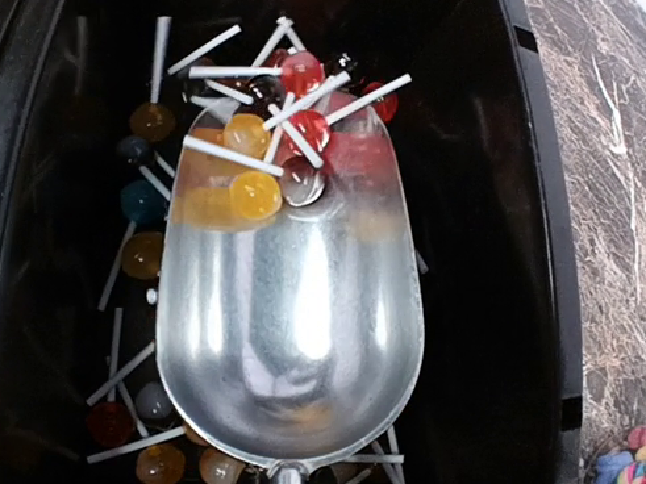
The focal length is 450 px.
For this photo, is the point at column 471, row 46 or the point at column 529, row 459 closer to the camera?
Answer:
I'd say the point at column 529, row 459.
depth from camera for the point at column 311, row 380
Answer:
Looks like 0.105m.
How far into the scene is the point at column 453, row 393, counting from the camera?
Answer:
Depth: 0.112m.
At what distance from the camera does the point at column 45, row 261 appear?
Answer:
Roughly 0.077m from the viewpoint.
